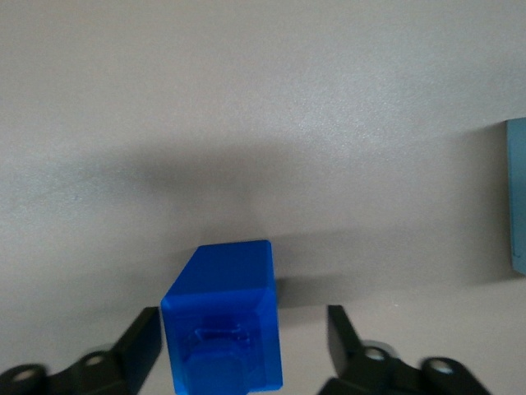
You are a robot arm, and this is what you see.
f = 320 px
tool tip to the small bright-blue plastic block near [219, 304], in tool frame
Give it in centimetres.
left: 0.9 cm, up: 1.5 cm, back: 2.9 cm
